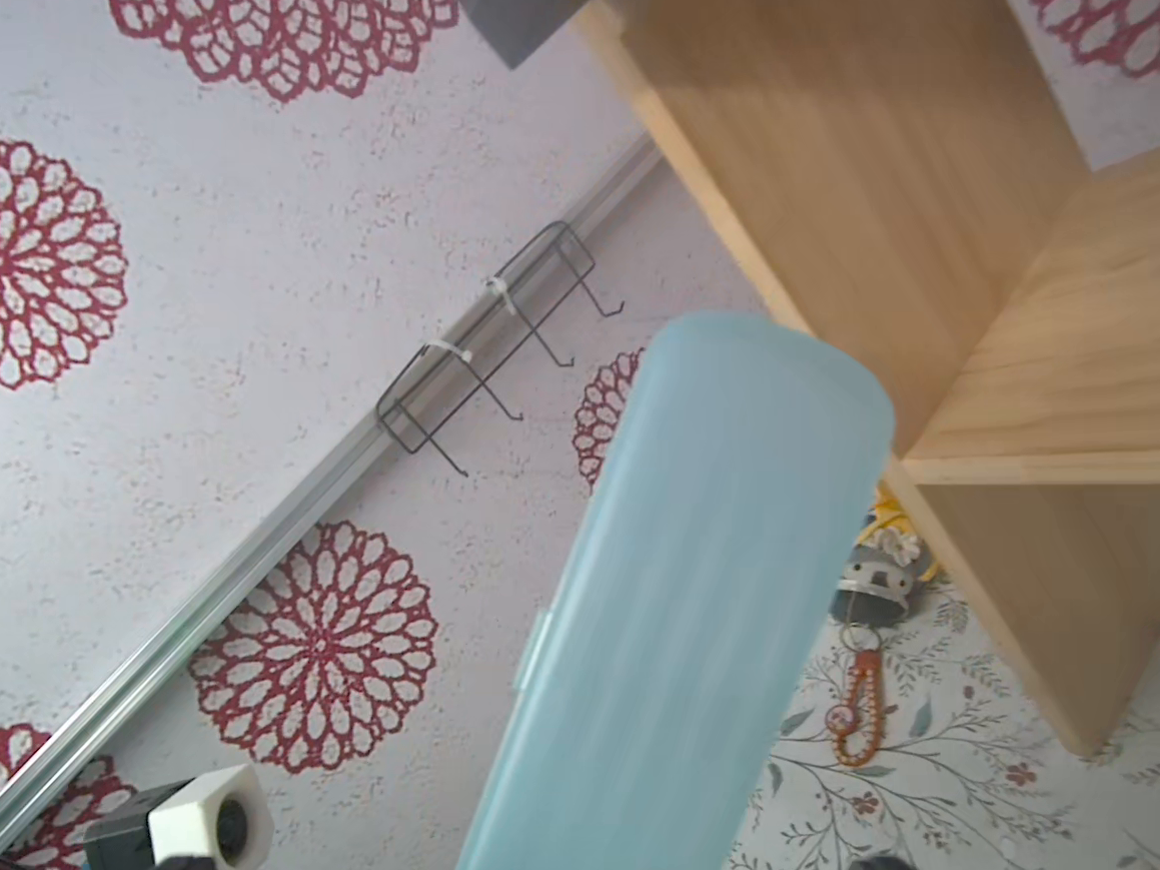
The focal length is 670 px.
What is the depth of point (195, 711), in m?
0.559
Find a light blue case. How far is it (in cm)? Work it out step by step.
Position in the image: (670, 646)
Endpoints: (534, 635), (776, 733)
Size in pixels = √((776 - 534)² + (733 - 635)²) = 261 px
Real size ≈ 7.6 cm
Depth = focal length × real size / size in pixels = 670 × 7.6 / 261 = 19.5 cm
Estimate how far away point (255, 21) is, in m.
0.547
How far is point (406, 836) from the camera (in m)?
0.630
